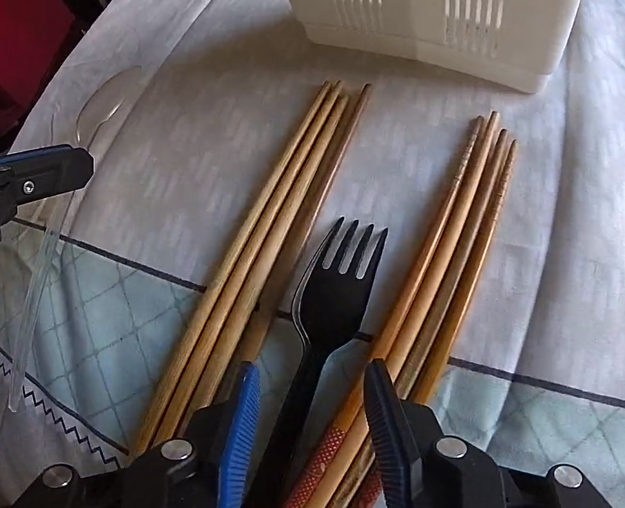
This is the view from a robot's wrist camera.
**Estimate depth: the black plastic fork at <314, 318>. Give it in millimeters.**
Maybe 145mm.

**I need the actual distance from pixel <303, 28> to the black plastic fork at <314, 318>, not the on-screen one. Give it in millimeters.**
Best guess: 172mm.

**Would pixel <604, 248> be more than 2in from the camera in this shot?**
yes

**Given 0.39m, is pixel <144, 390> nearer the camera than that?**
yes

